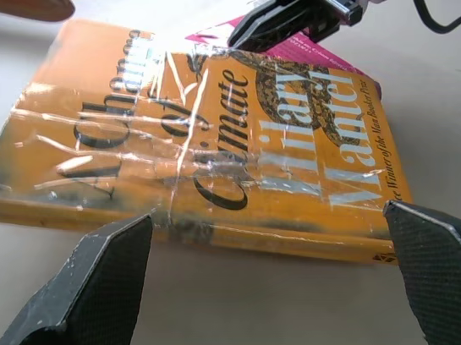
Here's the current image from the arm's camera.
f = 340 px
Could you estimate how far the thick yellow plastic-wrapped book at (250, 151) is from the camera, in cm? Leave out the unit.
18.6
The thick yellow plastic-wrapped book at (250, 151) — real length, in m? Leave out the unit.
0.216
